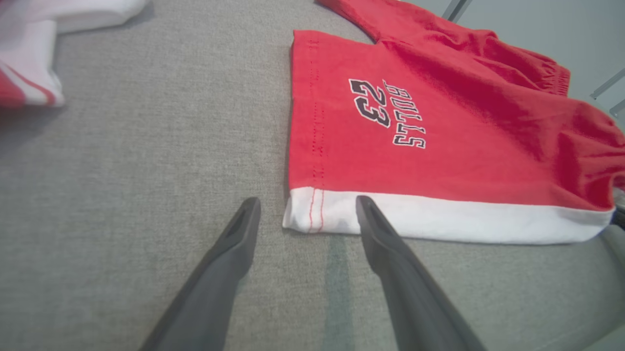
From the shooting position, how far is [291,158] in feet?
0.415

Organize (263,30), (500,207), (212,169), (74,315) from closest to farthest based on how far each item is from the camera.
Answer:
(74,315)
(212,169)
(500,207)
(263,30)

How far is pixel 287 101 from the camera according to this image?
0.152m

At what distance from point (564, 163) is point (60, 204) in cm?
33.4

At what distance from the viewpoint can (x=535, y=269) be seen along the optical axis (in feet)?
0.518

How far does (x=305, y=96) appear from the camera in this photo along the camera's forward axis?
15.2cm

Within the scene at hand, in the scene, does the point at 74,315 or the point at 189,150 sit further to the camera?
the point at 189,150

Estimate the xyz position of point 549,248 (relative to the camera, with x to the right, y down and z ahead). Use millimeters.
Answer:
(176, 46, 171)

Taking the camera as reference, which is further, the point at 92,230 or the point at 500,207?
the point at 500,207

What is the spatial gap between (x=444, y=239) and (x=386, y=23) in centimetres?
22.4

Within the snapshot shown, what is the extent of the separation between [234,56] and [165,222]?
12.1cm

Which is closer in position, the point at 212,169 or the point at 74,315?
the point at 74,315

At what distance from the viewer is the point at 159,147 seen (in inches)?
4.47

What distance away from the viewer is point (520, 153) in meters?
0.199

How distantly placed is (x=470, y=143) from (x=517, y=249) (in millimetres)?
83

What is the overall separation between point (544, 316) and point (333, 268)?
0.153 metres

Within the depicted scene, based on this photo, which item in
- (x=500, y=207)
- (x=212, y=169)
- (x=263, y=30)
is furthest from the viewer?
(x=263, y=30)

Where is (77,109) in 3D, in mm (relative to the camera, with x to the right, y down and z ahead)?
(-115, -38, 111)

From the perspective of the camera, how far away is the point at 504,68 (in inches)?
9.84

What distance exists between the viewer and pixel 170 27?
0.162 m

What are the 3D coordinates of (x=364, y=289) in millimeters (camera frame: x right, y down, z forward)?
(25, 50, 116)

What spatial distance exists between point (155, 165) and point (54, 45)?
106 mm

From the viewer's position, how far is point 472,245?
0.147 meters
